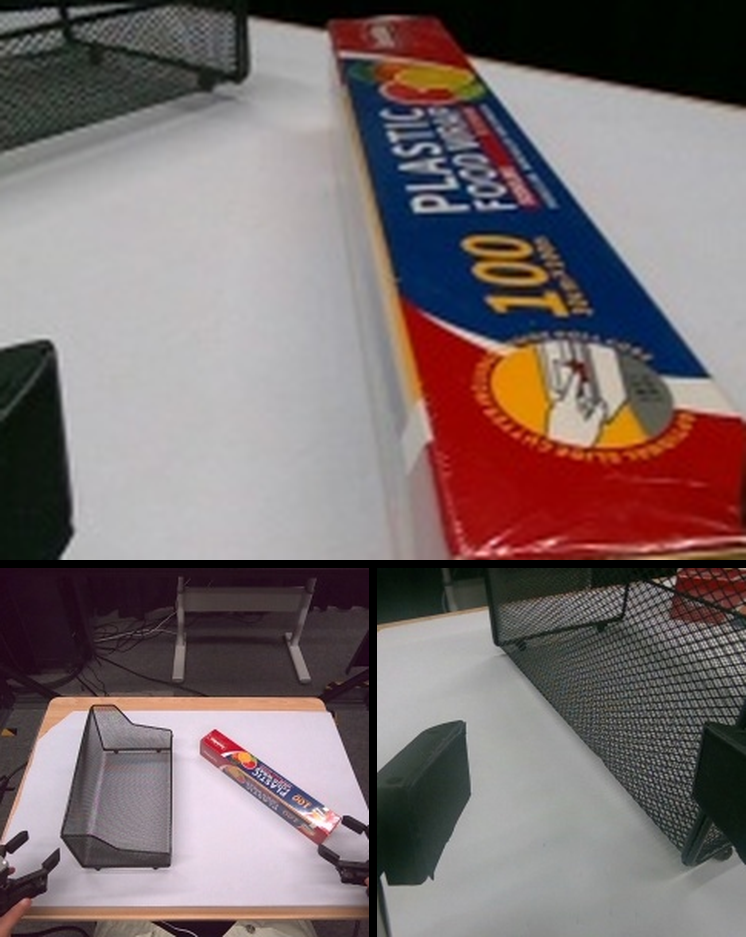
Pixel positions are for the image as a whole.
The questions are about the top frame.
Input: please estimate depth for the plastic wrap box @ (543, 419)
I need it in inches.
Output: 5.6 inches
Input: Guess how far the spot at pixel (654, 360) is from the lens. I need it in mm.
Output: 156 millimetres
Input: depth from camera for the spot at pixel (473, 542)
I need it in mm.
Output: 117 millimetres
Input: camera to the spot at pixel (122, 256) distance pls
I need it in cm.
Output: 30.5 centimetres
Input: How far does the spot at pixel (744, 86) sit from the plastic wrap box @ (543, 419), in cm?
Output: 168.2 centimetres
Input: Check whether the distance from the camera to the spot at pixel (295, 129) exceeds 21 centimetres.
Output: yes
